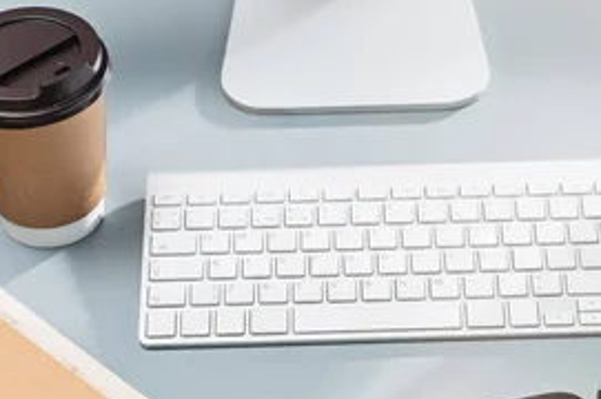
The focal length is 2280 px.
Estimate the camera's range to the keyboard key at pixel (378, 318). about 125.9 cm
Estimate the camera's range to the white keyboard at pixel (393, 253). about 128.6 cm
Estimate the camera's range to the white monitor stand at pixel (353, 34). about 139.2 cm
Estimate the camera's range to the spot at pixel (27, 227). about 129.8 cm
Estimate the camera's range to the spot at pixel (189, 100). about 139.8 cm
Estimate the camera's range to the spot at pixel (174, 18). about 145.7 cm
